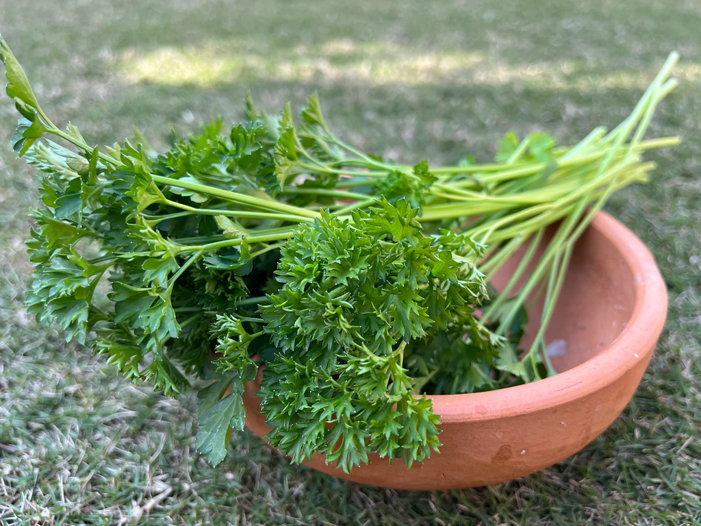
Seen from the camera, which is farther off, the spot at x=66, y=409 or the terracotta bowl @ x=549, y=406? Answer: spot at x=66, y=409
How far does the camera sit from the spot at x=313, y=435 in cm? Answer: 25.3
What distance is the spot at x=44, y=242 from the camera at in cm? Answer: 28.4
